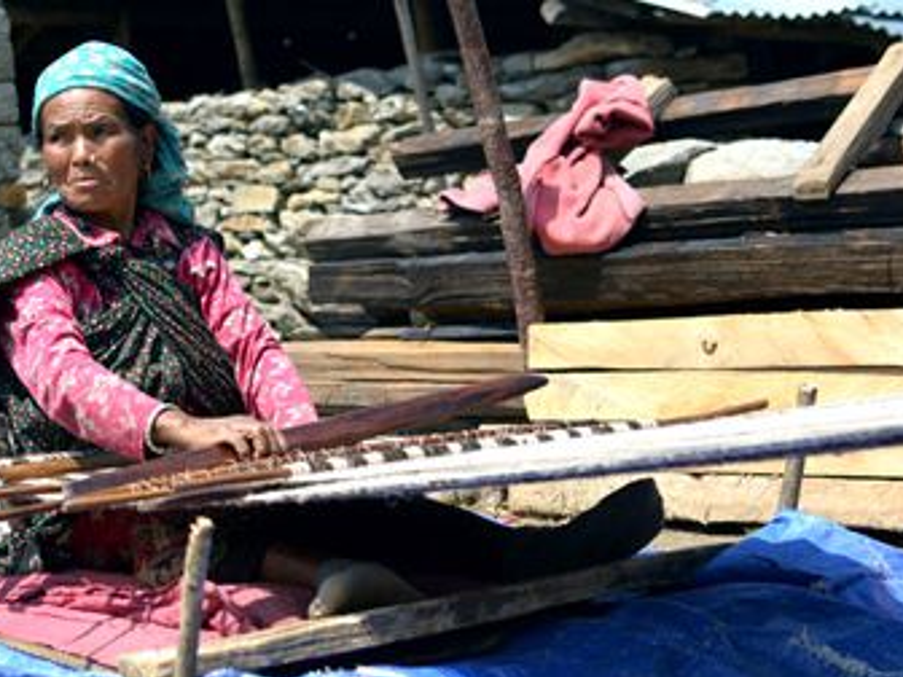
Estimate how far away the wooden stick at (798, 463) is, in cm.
475.4
